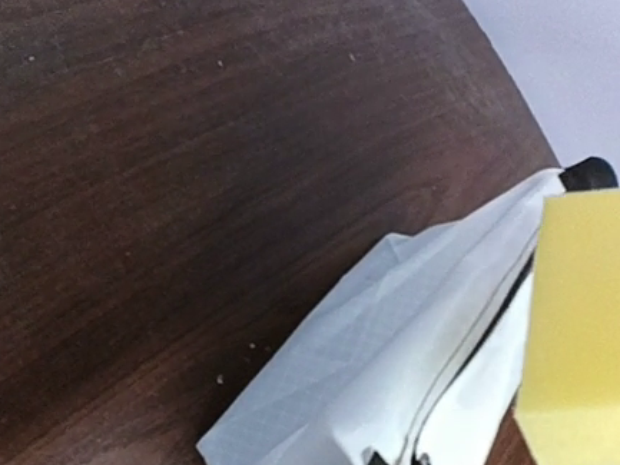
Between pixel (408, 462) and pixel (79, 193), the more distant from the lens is pixel (79, 193).
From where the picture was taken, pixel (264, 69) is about 266 millimetres away.
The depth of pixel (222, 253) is 214 millimetres.
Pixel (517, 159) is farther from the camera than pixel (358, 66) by 102 millimetres.
